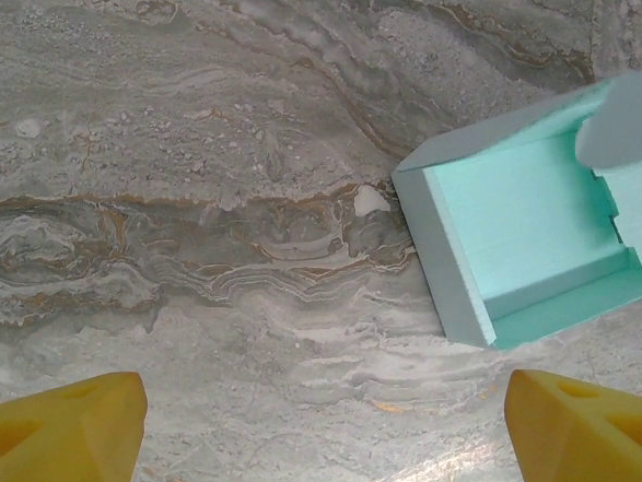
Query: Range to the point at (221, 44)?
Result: 24.2 cm
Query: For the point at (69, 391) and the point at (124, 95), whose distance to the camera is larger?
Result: the point at (124, 95)
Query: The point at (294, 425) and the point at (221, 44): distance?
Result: 21.1 cm
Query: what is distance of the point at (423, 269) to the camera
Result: 24.3 cm
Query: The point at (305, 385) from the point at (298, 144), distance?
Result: 13.0 cm
